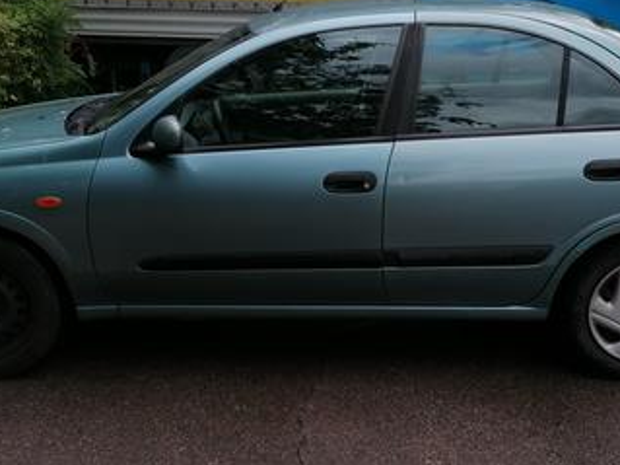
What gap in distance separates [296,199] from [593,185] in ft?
3.92

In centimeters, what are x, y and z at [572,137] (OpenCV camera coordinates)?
(107, -39, 420)

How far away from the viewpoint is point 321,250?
4234mm

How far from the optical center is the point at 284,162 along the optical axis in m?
4.20

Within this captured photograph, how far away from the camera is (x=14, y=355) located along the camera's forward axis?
4.43 m

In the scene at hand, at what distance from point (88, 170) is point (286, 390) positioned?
48.7 inches

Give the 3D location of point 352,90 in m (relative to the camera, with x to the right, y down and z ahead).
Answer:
(0.18, -0.59, 4.29)

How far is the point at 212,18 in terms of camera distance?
10.1 m

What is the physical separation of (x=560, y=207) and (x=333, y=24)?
1.21 metres

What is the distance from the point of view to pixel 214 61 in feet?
14.2

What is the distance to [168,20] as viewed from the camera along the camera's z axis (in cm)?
1018

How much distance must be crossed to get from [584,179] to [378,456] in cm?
139

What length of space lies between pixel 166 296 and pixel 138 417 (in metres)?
0.53

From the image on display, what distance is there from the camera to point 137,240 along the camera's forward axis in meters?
4.24

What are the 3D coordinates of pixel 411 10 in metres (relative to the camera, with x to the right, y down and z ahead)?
(0.43, -0.94, 4.40)

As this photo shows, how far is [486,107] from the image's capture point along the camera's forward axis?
4.27 meters

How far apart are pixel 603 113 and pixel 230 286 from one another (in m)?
1.70

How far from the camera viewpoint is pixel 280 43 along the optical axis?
4.33 m
